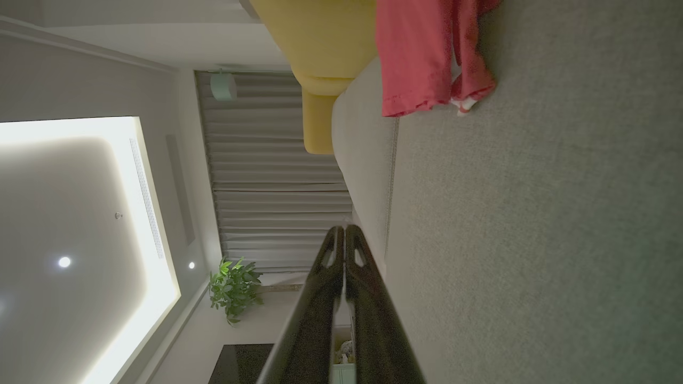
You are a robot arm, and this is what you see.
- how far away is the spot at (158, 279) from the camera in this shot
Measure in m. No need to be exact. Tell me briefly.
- I'd say 3.1 m.
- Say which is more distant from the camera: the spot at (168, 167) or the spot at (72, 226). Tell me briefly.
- The spot at (168, 167) is further away.
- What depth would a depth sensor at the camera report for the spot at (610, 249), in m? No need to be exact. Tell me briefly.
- Depth: 0.1 m.
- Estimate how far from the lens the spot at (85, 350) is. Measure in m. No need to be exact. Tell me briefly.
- The depth is 2.1 m.
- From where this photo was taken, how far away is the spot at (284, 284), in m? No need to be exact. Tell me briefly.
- Looks like 3.7 m.
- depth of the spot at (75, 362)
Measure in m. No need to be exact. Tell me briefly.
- It's about 2.0 m away.
